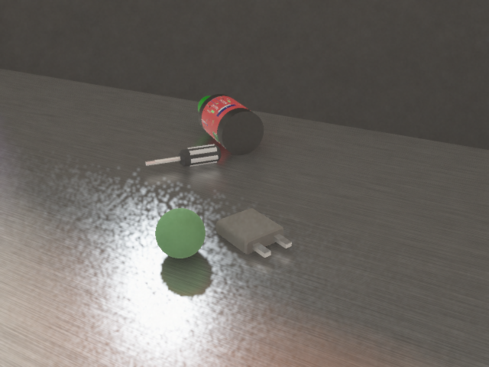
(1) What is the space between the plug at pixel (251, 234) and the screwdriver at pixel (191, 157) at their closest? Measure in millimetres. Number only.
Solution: 129
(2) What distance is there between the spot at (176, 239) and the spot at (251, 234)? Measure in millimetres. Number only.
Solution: 65
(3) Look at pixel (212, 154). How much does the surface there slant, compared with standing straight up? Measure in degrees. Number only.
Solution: 22
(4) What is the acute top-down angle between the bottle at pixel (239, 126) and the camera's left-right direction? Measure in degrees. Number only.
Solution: 66
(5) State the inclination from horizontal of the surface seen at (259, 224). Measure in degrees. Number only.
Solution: 0
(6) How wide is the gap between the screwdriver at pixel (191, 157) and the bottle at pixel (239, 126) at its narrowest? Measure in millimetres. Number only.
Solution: 7
